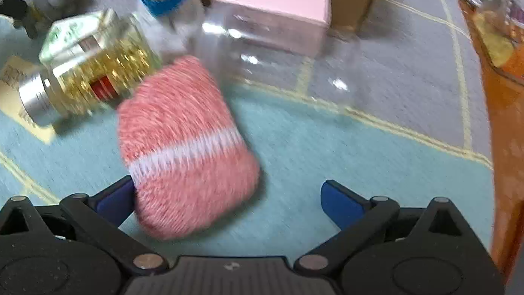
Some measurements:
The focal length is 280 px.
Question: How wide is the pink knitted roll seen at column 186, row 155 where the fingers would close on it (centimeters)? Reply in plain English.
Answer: The pink knitted roll seen at column 186, row 155 measures 5.9cm across.

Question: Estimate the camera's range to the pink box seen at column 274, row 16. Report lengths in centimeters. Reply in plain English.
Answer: Relative to the camera, the pink box seen at column 274, row 16 sits at a depth of 17.5cm.

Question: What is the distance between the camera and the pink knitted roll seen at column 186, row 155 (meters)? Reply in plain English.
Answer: The distance between the lens and the pink knitted roll seen at column 186, row 155 is 0.131m.

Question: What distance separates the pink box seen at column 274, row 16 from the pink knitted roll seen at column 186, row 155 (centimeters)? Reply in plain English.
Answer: Taking depth into account, the pink box seen at column 274, row 16 and the pink knitted roll seen at column 186, row 155 are 10.8cm apart.

